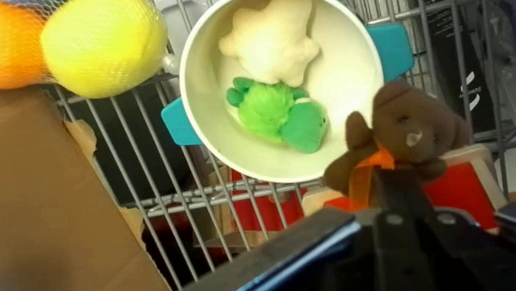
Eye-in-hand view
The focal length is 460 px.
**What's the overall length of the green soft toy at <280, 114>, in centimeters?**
7.4 centimeters

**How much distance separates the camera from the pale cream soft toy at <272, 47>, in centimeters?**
29.5 centimeters

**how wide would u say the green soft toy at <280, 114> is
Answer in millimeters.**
40 millimeters

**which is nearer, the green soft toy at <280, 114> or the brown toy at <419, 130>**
The brown toy

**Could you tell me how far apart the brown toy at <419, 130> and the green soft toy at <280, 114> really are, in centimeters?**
15.2 centimeters

